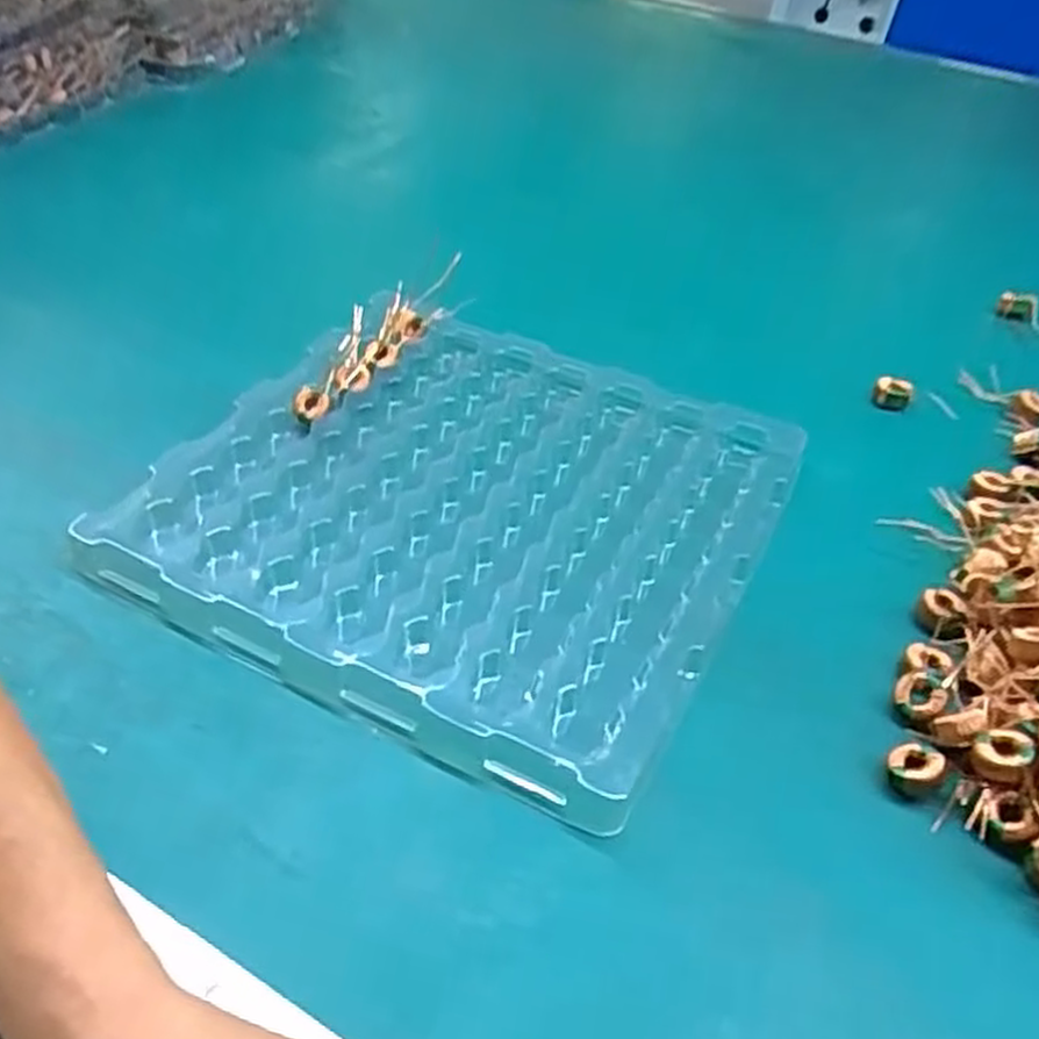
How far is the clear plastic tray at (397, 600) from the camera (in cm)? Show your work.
Opposite edges: (68, 528), (631, 809)
Physical size ≈ 33.1 cm
Apparent size = √((631 − 68)² + (809 − 528)²) = 629 px
Focal length ≈ 900 px
Depth = focal length × physical size / apparent size = 900 × 33.1 / 629 = 47.4 cm
